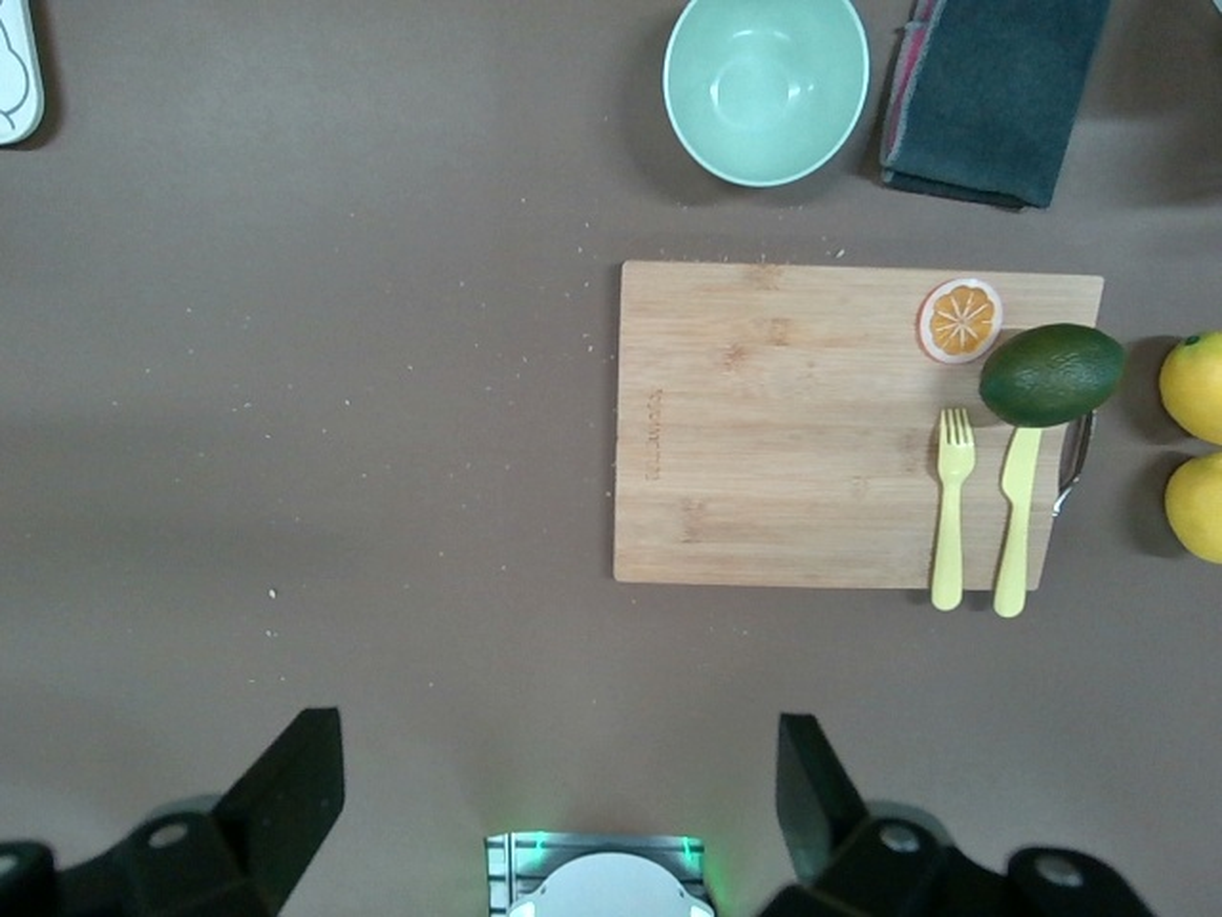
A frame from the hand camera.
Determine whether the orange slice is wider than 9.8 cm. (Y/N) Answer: N.
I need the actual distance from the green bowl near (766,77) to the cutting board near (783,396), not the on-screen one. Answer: 20.6 cm.
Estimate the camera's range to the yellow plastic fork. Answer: 51.9 cm.
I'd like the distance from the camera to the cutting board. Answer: 52.1 cm.
